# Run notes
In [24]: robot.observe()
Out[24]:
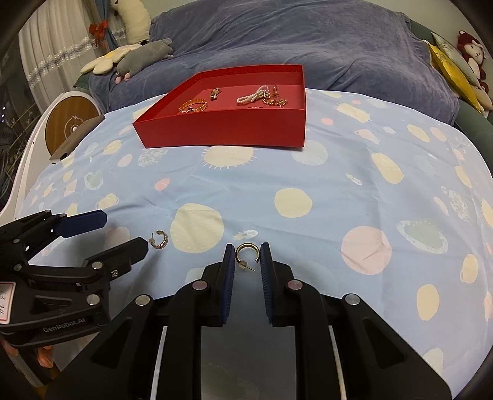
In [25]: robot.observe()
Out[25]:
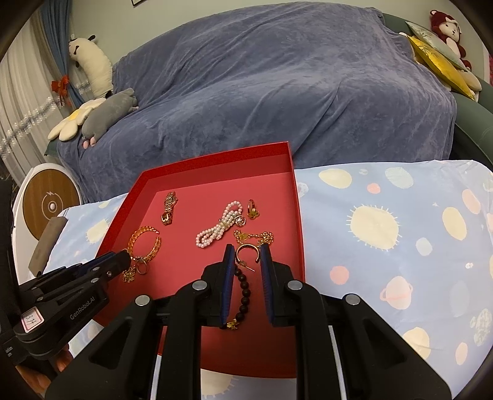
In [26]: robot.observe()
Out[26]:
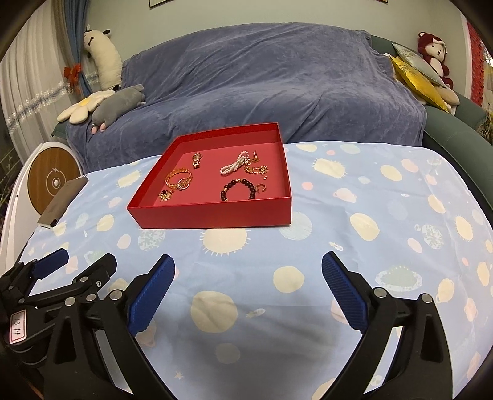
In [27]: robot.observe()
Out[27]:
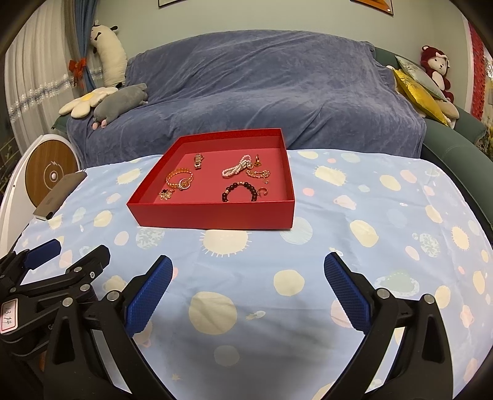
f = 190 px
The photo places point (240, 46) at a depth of 95.8 cm.
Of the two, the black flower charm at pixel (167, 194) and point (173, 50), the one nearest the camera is the black flower charm at pixel (167, 194).
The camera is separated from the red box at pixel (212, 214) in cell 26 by 23.9 cm.
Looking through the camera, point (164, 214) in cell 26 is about 24.5 cm away.
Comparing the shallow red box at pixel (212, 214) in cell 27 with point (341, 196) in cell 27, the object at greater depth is point (341, 196) in cell 27.
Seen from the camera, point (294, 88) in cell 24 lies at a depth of 32.7 cm.
